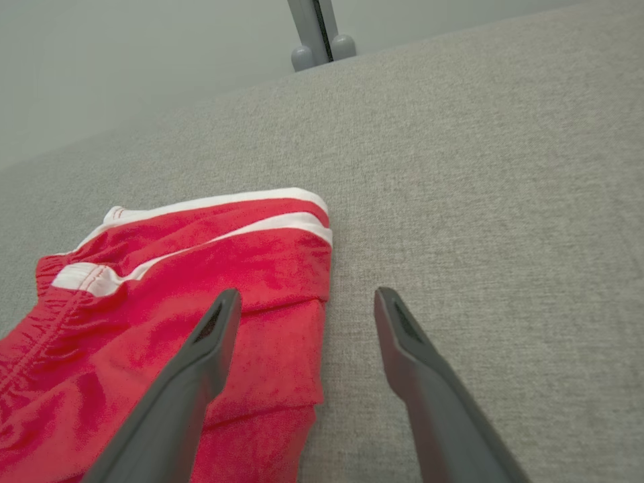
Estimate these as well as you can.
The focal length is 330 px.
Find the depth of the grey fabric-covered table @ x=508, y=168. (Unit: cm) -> about 16.9 cm
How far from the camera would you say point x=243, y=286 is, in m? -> about 0.132 m
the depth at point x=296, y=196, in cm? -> about 15.6 cm
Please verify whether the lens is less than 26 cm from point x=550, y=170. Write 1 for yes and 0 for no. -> 1
